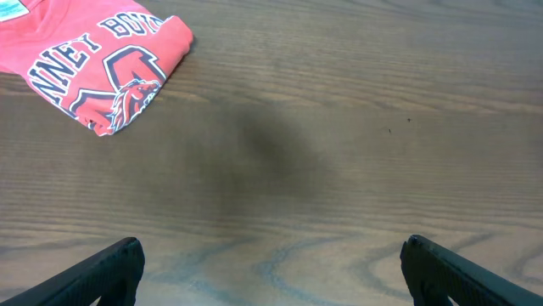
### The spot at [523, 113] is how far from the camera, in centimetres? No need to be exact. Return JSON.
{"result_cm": 43}

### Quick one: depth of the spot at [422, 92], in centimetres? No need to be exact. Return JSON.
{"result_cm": 43}

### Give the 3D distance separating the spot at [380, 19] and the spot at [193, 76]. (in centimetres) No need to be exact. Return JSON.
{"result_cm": 34}

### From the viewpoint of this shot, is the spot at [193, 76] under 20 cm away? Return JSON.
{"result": false}

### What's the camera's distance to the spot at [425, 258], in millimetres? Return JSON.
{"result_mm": 82}

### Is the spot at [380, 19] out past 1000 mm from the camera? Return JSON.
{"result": false}

